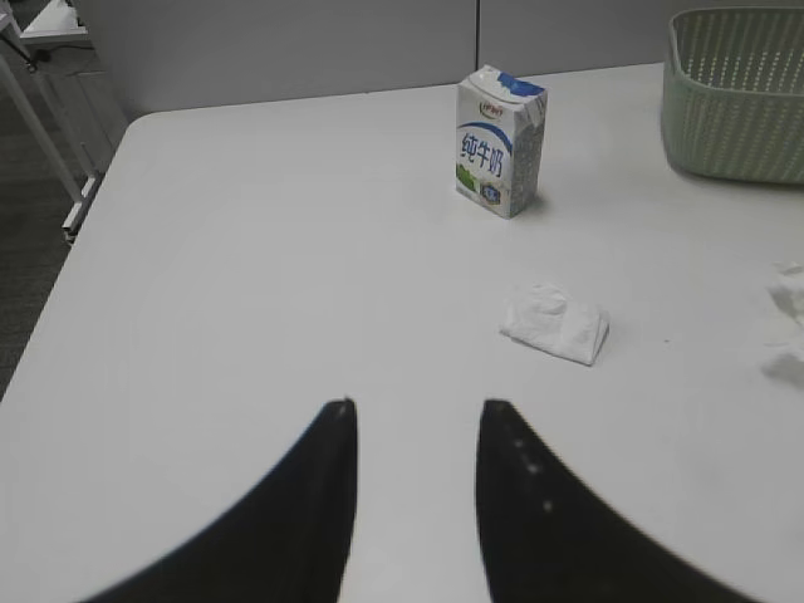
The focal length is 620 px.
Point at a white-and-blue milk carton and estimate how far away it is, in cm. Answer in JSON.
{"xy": [499, 142], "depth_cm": 46.4}
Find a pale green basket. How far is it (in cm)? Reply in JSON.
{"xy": [743, 94], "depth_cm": 45.4}
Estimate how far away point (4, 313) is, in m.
1.44
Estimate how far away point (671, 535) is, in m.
0.33
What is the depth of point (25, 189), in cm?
177.5
